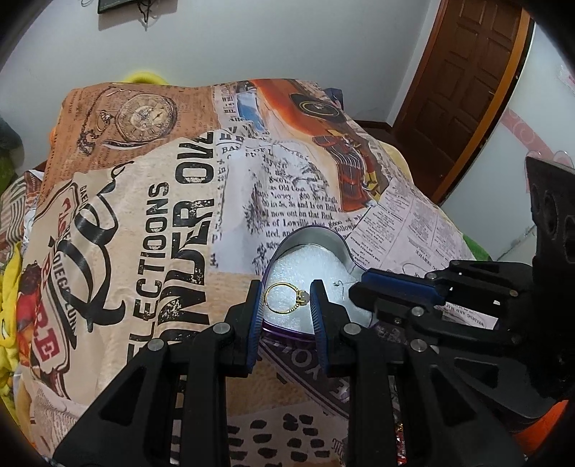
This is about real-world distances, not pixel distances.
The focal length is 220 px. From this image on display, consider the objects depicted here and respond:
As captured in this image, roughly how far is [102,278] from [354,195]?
0.978 feet

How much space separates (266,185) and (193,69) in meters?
1.145

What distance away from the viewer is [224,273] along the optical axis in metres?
0.166

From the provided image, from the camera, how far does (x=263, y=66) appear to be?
1033 millimetres

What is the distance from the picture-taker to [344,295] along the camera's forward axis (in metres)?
0.168

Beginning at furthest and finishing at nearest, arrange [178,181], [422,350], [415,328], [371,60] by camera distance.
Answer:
[371,60] > [178,181] > [415,328] > [422,350]

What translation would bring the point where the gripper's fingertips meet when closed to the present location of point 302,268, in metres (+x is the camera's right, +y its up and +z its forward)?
(0.012, 0.005, 0.049)

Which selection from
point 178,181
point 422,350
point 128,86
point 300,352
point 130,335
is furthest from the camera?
point 128,86

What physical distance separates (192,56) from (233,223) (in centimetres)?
118.8

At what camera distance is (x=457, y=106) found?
113.0cm

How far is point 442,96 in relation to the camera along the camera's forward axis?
47.67 inches

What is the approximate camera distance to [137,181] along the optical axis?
0.613 feet

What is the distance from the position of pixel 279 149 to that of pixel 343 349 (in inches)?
9.55

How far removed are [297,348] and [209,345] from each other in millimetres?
104

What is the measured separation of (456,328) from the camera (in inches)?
2.98

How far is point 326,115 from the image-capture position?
502 millimetres

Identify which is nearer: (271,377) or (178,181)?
(271,377)

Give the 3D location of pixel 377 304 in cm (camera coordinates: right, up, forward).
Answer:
(5.1, -4.2, 11.5)

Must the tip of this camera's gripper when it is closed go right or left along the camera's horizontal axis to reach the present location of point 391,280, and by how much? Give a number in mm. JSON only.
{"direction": "right", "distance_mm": 66}

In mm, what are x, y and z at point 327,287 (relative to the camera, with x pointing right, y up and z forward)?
(31, -45, 171)

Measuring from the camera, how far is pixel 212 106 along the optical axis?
468mm

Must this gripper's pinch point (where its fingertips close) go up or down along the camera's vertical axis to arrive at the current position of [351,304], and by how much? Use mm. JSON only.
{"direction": "down", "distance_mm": 22}

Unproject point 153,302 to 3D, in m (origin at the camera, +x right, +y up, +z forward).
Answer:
(-0.102, -0.054, 0.138)

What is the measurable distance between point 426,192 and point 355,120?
0.870m

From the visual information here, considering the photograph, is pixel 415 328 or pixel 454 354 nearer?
pixel 454 354

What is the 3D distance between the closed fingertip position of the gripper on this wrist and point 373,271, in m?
0.059

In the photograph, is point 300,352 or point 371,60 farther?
point 371,60
